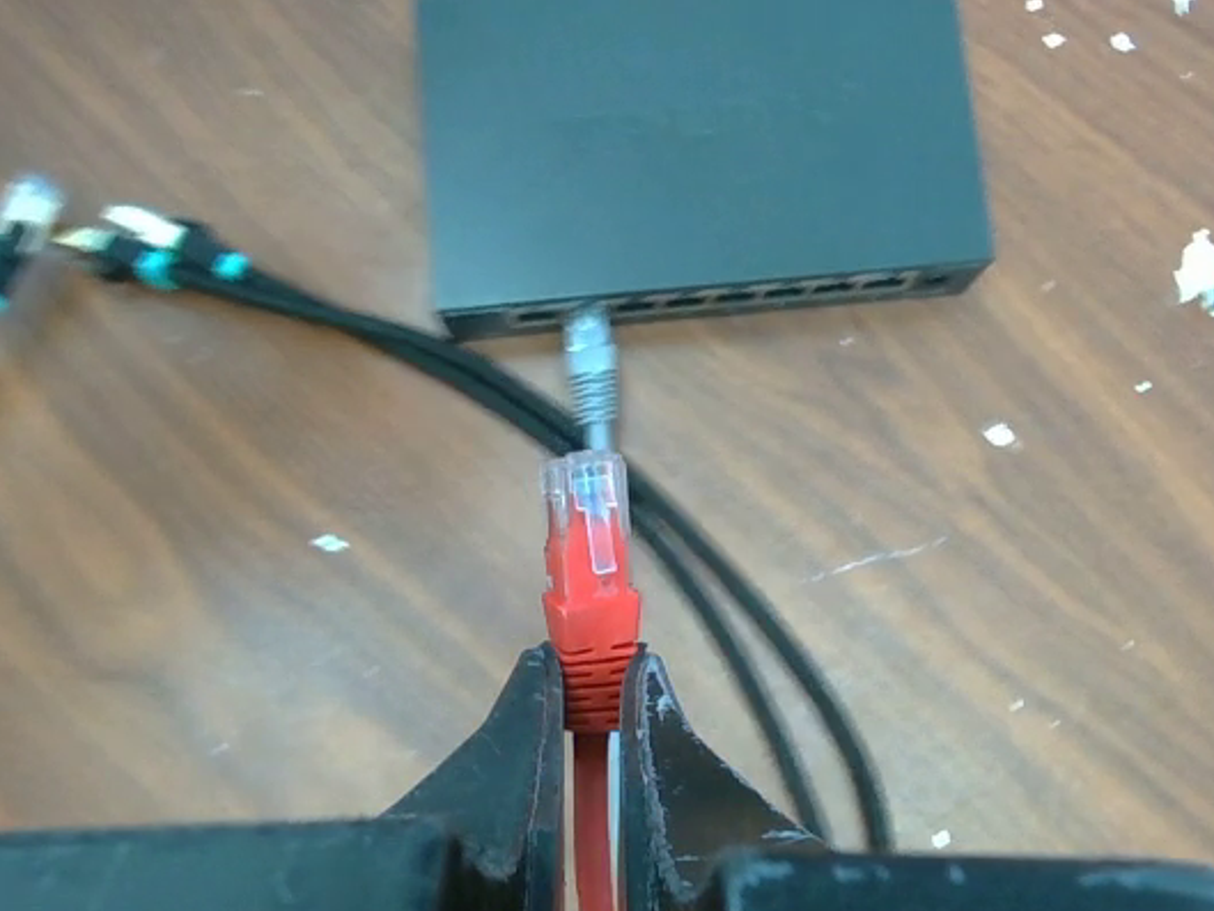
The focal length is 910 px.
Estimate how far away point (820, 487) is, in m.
0.269
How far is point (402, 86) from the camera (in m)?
0.288
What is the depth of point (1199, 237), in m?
0.275
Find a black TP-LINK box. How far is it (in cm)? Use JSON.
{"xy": [641, 154], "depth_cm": 25.7}
